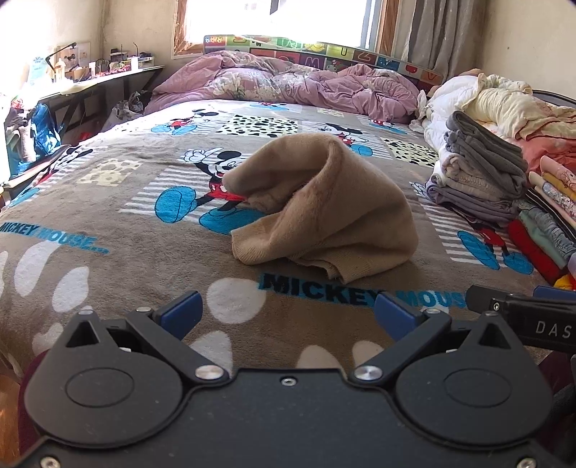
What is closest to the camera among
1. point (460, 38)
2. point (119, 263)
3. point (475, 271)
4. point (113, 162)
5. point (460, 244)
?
point (119, 263)

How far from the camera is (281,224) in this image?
12.10 inches

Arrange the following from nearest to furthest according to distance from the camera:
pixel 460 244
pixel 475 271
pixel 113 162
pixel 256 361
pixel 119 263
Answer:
pixel 256 361 < pixel 119 263 < pixel 475 271 < pixel 460 244 < pixel 113 162

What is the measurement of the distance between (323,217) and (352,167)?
0.064 m

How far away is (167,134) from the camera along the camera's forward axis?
2.489ft

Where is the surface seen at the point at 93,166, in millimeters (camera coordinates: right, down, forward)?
(-503, -167, 539)

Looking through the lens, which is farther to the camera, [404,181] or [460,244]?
[404,181]

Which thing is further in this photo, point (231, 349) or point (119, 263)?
point (119, 263)

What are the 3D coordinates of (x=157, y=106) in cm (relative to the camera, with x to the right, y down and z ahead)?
(-80.6, -76.5, 136.1)

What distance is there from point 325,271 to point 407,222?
139 millimetres

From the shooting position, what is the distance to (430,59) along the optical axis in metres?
1.375

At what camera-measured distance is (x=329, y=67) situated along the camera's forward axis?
1.518 metres

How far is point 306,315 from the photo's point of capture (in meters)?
0.295

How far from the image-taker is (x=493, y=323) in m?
0.072

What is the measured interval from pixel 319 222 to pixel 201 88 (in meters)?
1.407

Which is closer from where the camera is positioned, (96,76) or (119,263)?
(119,263)

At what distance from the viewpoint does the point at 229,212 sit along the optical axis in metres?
0.436

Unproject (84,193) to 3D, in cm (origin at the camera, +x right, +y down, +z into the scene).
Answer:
(-43.1, -8.0, 43.6)

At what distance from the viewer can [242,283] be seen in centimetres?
32.1

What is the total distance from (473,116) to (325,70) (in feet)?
3.541

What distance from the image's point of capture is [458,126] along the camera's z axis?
501mm

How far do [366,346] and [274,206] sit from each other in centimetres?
25.9

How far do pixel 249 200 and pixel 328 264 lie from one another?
7.42 inches
